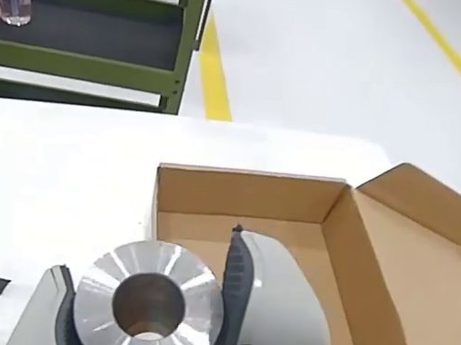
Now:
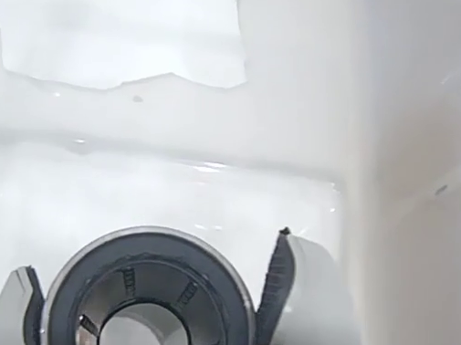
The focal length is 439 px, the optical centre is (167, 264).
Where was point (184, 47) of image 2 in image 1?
hidden
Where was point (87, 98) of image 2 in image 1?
[3, 334]
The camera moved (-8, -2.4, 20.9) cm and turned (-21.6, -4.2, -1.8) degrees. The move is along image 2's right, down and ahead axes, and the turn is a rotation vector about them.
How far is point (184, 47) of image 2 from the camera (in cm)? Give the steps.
Same point in image 1: hidden, so can't triangulate
Estimated depth ≈ 20.1 cm
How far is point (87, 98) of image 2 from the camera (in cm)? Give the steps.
Same point in image 1: (3, 334)
Lens distortion: small
Corrected for the turn = (3, 334) rotated by (21.6, 4.2, 1.8) degrees = (38, 162)
Disparity in y = 162 - 98 = 64 px
Pixels from centre = 162 - 264 = -102 px
Depth = (focal length * move down - pixels from centre * move ahead) / disparity = (439 * (-2.4) - (-102) * 20.9) / 64 = (-1053.6 - (-2131.8)) / 64 = 1078.2 / 64 = 16.8 cm
